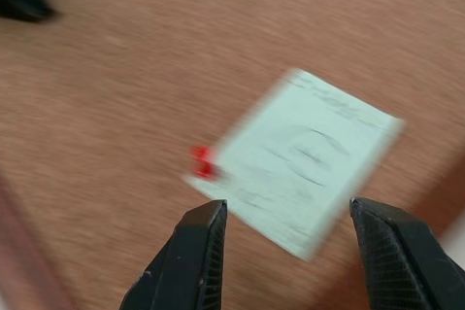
After a left-right flip of the image, is the red pushpin @ (205, 169) to the right or left of the small pale green paper note @ (293, 162)?
A: right
B: left
A

If a visual-servo error is the small pale green paper note @ (293, 162)'s pixel position minus the red pushpin @ (205, 169)'s, does the x part of that error point left or right?
A: left
B: right
B

